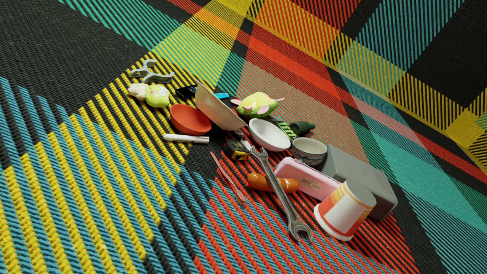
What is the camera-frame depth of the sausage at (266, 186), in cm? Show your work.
Opposite edges: (247, 179), (298, 188)
True size parallel to the image plane ~ 13.6 cm
Size in pixels = sqrt((298 - 247)**2 + (188 - 179)**2) = 52 px
Focal length ~ 350 px
Depth = focal length * true size / size in pixels = 350 * 13.6 / 52 = 91.5 cm
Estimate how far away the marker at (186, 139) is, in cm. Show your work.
Opposite edges: (163, 136), (209, 140)
True size parallel to the image plane ~ 11.9 cm
Size in pixels = sqrt((209 - 163)**2 + (140 - 136)**2) = 46 px
Depth = focal length * true size / size in pixels = 350 * 11.9 / 46 = 90.5 cm
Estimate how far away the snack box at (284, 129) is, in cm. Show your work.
Opposite edges: (264, 118), (292, 144)
True size parallel to the image plane ~ 13.5 cm
Size in pixels = sqrt((292 - 264)**2 + (144 - 118)**2) = 38 px
Depth = focal length * true size / size in pixels = 350 * 13.5 / 38 = 124.3 cm
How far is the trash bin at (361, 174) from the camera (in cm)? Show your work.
Opposite edges: (326, 145), (395, 206)
True size parallel to the image plane ~ 29.6 cm
Size in pixels = sqrt((395 - 326)**2 + (206 - 145)**2) = 92 px
Depth = focal length * true size / size in pixels = 350 * 29.6 / 92 = 112.6 cm
